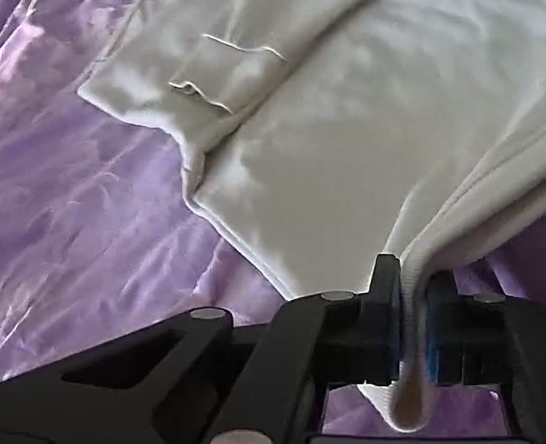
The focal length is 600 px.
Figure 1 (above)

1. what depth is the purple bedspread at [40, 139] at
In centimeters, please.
Approximately 55.8 cm.
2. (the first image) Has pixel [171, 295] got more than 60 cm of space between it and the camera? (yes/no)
No
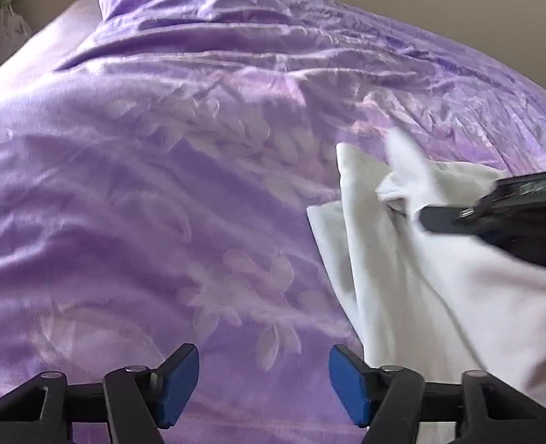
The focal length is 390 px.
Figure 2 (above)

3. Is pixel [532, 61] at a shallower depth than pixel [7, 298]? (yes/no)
No
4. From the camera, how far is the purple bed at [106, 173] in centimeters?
Maybe 25.9 cm.
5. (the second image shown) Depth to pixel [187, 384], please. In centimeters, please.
11.5 cm.
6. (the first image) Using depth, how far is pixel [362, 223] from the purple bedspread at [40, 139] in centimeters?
Around 37.8 cm, point to point.
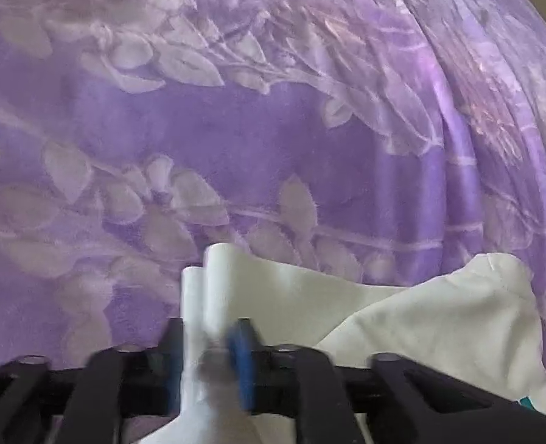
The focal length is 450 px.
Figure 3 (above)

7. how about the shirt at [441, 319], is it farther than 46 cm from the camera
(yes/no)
No
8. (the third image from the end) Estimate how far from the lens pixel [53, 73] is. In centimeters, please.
Estimated at 60.4 cm.
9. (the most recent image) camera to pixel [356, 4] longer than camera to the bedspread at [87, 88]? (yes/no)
Yes
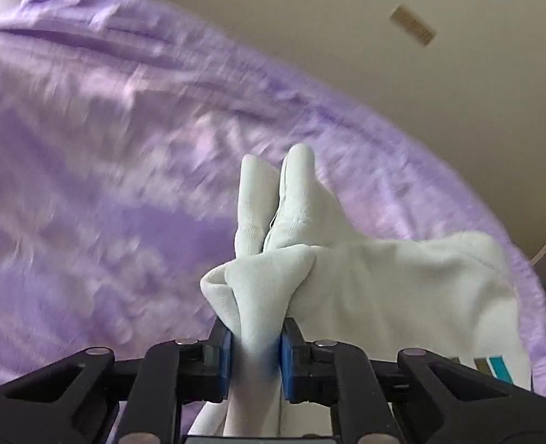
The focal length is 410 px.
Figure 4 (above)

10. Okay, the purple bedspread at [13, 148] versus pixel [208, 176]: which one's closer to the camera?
The nearer one is the purple bedspread at [13, 148].
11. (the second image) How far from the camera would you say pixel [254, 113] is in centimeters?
About 37.3 cm from the camera.
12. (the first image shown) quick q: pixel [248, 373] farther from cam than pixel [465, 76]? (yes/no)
No
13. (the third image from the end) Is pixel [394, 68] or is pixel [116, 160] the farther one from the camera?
Pixel [394, 68] is farther.
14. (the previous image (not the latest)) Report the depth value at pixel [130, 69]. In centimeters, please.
Approximately 22.9 cm.
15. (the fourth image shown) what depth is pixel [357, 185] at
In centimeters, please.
I'd say 78.6 cm.
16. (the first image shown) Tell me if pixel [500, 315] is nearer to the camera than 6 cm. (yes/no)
No
